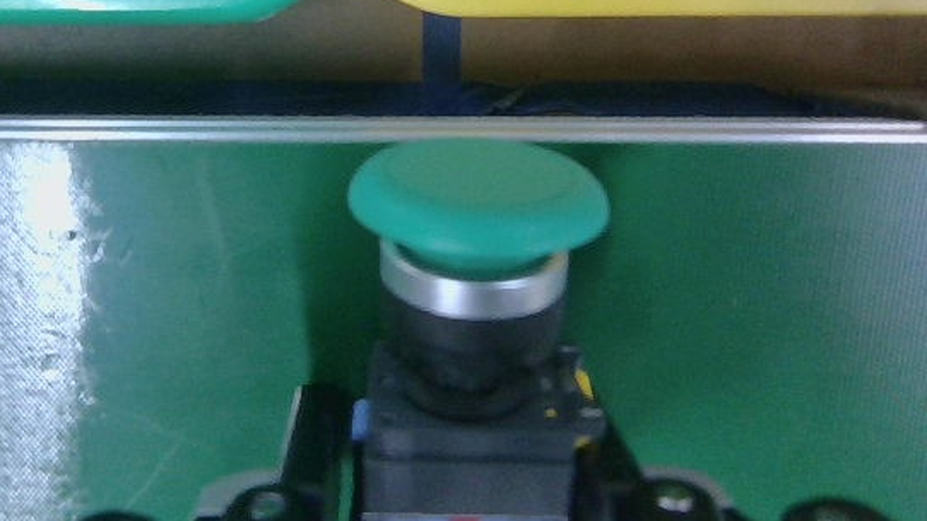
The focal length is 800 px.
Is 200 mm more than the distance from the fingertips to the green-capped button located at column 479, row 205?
Yes
